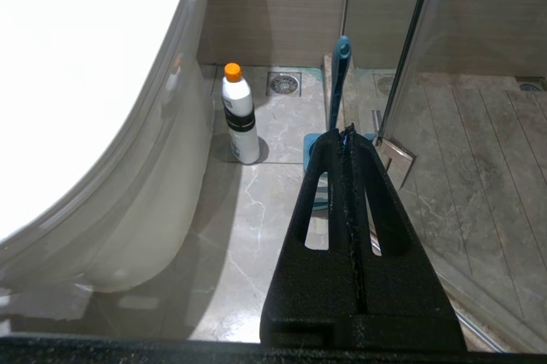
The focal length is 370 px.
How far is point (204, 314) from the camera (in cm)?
68.7
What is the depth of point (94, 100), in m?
0.41
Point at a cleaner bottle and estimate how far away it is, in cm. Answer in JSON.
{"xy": [235, 87], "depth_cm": 72.4}
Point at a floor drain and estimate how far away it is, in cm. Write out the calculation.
Location: (283, 84)
Endpoints: (268, 84), (299, 84)
Size in the image = 299 − 268 = 31 px
True size ≈ 9.2 cm
Depth = focal length × true size / size in the image = 370 × 9.2 / 31 = 109.8 cm
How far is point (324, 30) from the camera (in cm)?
100.8
